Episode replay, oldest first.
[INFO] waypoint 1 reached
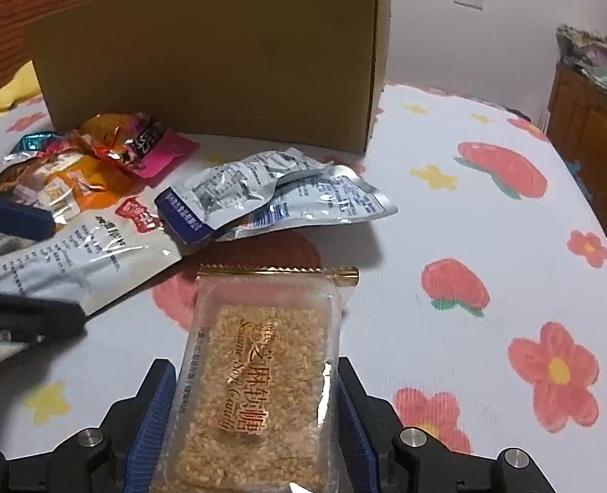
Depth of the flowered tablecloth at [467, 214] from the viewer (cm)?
About 20.0 centimeters.
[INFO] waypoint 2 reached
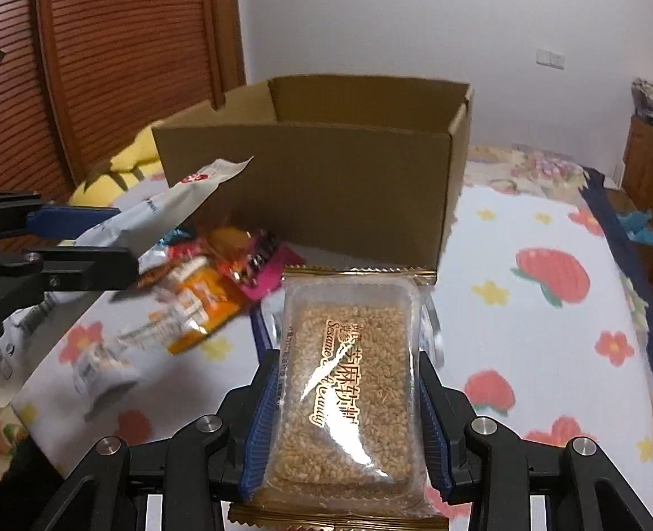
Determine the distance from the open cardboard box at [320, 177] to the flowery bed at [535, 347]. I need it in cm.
About 20.8 centimeters.
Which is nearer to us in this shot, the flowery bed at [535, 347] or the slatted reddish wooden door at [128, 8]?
The flowery bed.
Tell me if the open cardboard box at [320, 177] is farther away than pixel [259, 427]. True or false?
True.
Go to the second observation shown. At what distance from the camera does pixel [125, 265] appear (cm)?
About 12.1 centimeters.
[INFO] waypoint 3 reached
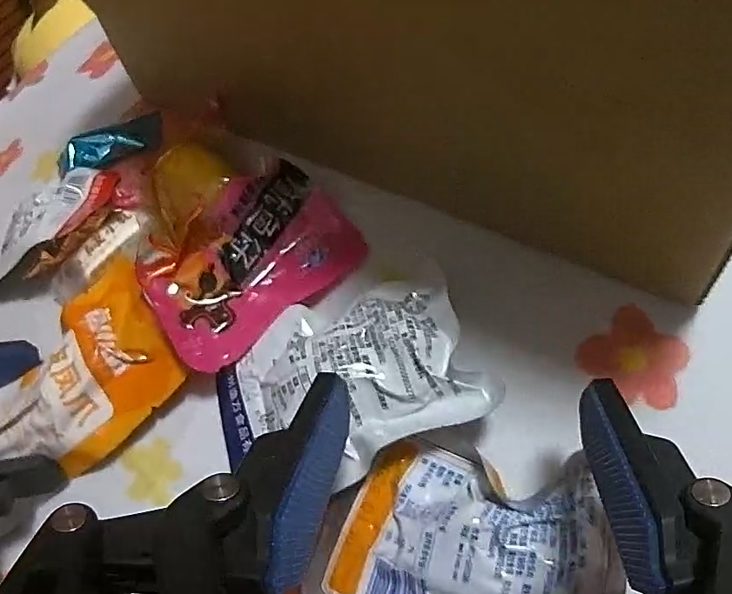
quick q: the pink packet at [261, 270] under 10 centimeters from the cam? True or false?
False.
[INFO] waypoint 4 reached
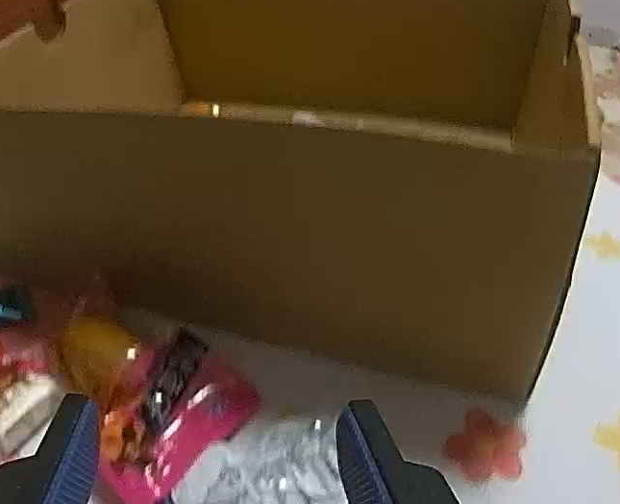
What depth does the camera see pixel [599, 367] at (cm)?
About 24.3 centimeters.
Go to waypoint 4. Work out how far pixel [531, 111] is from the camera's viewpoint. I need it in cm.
About 35.3 centimeters.
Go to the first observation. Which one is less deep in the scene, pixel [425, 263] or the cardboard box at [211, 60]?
Pixel [425, 263].
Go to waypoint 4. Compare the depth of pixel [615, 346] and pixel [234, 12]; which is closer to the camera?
Pixel [615, 346].
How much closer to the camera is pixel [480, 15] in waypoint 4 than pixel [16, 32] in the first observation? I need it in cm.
30.0 centimeters.
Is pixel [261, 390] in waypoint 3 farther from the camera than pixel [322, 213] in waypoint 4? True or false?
False.
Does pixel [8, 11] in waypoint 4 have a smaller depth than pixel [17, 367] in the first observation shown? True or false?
False.
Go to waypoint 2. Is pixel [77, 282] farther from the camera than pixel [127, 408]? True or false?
False.
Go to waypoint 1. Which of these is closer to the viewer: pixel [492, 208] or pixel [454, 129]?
Pixel [492, 208].
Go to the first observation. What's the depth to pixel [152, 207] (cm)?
About 17.4 centimeters.
